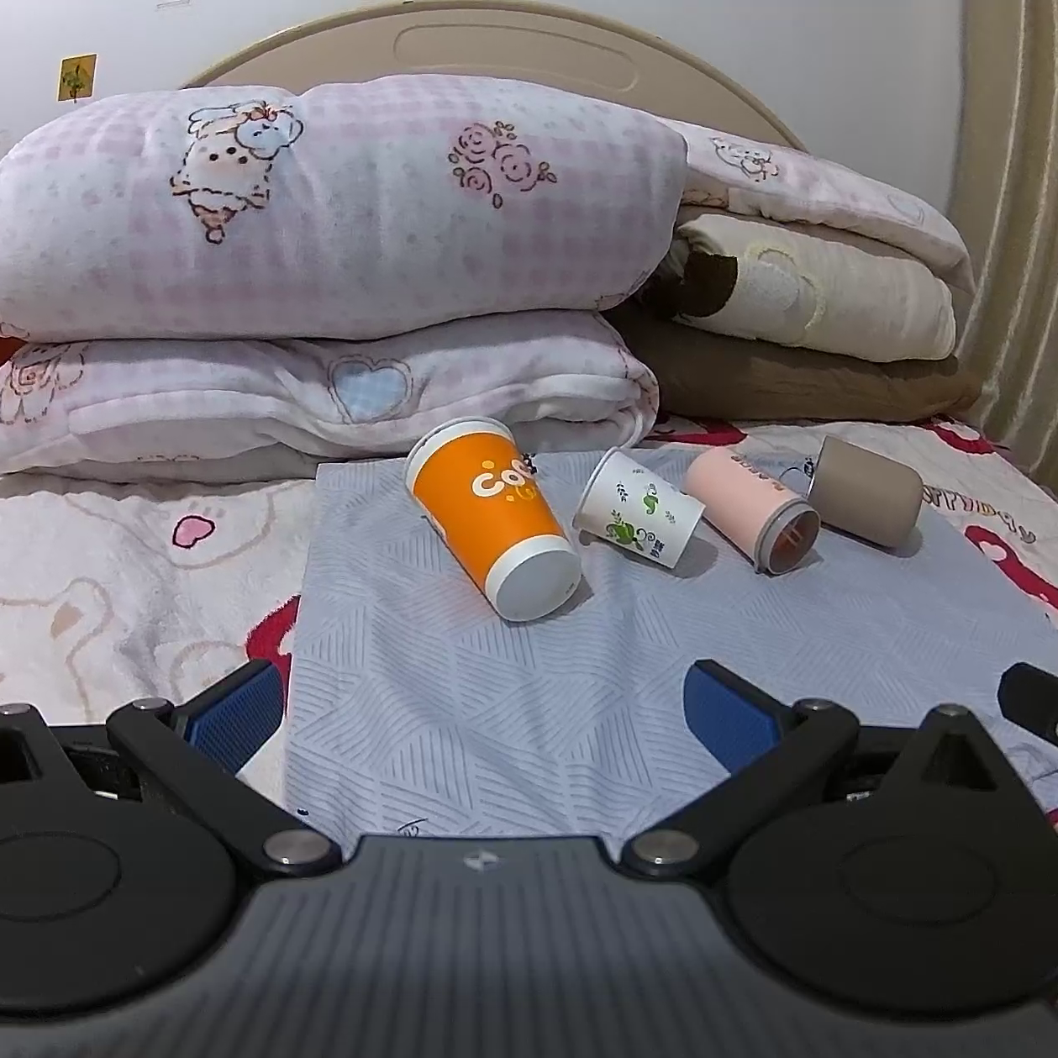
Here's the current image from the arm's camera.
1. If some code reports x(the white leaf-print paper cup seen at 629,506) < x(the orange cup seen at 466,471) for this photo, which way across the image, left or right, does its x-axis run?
Left
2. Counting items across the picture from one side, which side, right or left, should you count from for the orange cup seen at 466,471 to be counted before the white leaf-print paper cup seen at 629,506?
Left
